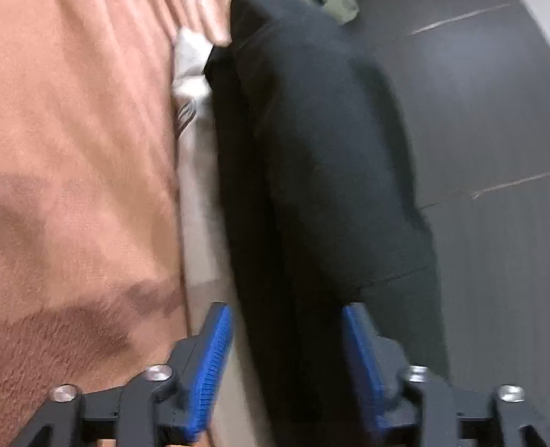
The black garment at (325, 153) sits 16 centimetres from the camera.
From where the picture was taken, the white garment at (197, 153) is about 22 centimetres away.
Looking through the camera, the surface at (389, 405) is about 7 centimetres away.
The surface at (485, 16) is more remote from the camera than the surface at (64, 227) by 81 centimetres.
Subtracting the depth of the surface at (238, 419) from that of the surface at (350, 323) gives -8 centimetres.
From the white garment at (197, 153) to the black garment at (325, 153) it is 10 centimetres.
